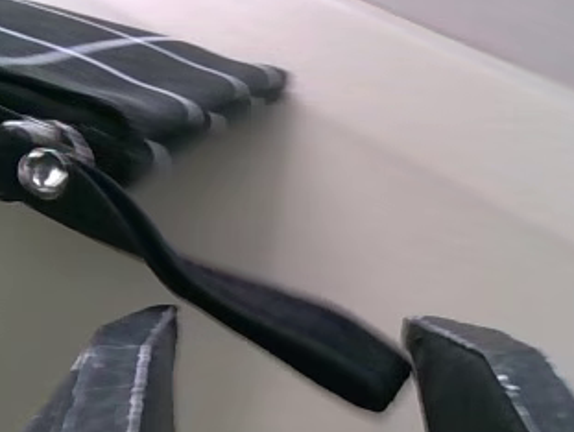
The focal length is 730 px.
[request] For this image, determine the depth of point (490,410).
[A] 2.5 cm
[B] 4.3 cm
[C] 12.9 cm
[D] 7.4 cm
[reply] [D] 7.4 cm
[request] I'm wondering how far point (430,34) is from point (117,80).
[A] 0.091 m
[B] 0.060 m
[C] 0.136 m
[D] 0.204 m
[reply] [C] 0.136 m
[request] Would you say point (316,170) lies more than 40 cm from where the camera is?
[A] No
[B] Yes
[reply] [A] No
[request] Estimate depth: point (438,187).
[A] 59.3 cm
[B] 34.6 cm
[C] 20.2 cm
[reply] [C] 20.2 cm
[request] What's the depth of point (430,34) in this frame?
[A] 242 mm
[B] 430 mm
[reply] [A] 242 mm
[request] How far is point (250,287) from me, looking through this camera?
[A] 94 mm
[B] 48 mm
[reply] [A] 94 mm
